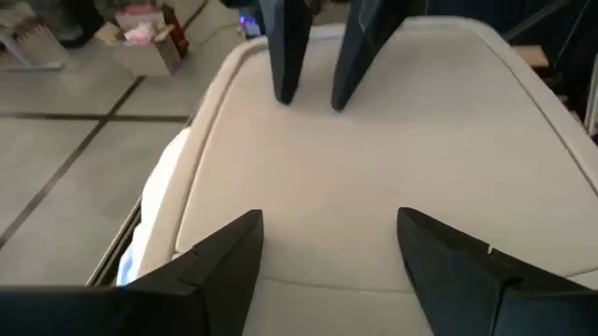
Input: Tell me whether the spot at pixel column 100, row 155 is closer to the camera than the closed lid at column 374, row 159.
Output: no
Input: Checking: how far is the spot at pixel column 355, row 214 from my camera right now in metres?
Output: 0.120 m
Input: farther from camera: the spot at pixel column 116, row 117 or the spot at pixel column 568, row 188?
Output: the spot at pixel column 116, row 117
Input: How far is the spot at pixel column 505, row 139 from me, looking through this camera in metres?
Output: 0.132 m
